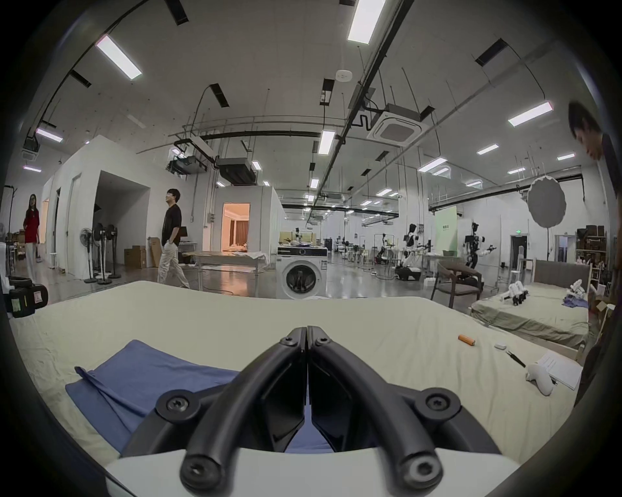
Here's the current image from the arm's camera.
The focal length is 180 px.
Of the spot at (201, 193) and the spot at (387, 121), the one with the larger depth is the spot at (201, 193).
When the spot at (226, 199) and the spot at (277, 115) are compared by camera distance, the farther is the spot at (226, 199).
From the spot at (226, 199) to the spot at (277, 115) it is 12.2 ft.
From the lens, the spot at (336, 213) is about 27.8 ft away.
